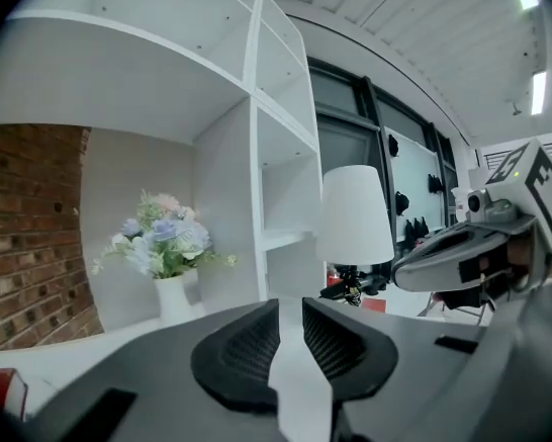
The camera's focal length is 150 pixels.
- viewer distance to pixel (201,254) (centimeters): 26
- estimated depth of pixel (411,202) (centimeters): 139
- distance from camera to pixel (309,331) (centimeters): 9
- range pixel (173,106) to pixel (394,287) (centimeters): 172
